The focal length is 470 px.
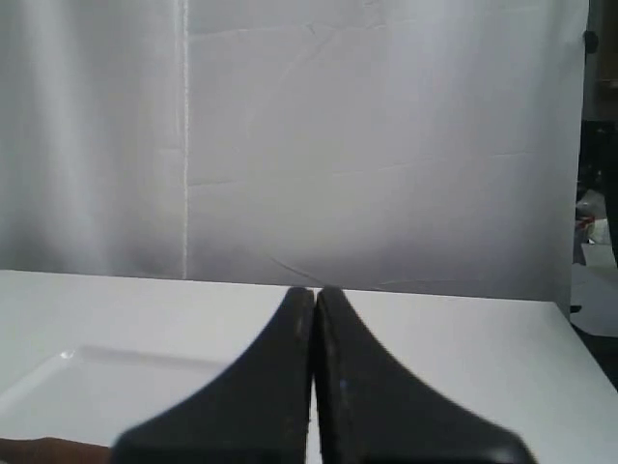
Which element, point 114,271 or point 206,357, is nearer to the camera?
point 206,357

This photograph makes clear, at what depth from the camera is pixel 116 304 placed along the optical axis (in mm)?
691

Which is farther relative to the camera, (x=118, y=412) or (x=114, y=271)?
(x=114, y=271)

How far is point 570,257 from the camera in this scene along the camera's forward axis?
776 millimetres

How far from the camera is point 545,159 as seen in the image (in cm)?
75.3

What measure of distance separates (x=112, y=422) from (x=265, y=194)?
0.462m

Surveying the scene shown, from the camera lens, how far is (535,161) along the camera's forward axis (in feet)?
2.481

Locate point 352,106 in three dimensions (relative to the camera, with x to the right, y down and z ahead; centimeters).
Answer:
(7.3, -17.5, 78.2)

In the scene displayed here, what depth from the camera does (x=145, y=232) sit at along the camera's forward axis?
888mm

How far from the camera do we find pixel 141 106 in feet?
2.728

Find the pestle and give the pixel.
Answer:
[40, 450]

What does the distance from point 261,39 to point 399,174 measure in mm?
317

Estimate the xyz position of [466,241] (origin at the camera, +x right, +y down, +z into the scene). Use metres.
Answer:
(0.264, 0.046, 0.797)

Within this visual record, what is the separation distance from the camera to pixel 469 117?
75.7 cm

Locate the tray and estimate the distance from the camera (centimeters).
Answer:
(105, 387), 50.4 centimeters

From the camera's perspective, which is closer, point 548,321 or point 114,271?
point 548,321

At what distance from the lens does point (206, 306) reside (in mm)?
683

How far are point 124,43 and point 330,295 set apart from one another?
0.823 metres

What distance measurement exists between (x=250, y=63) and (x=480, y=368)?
572mm
